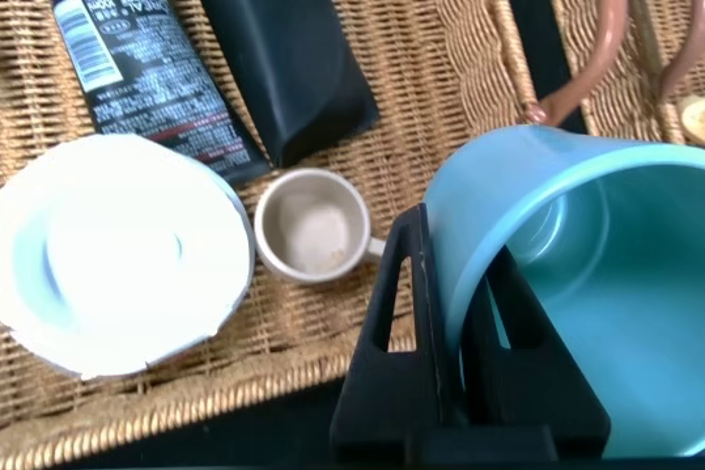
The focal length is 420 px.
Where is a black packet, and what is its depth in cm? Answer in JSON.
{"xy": [149, 79], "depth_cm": 20.2}
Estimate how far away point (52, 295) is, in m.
0.184
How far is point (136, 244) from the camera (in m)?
0.194
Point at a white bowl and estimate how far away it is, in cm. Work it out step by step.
Pixel: (118, 255)
Endpoints: (124, 134), (124, 375)
Span in pixels = 375 - 134 = 241 px
Physical span ≈ 10.1 cm
Depth = focal length · physical span / span in pixels = 420 · 10.1 / 241 = 17.6 cm
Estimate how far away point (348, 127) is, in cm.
24.2
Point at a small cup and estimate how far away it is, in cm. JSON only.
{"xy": [308, 225], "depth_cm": 23.3}
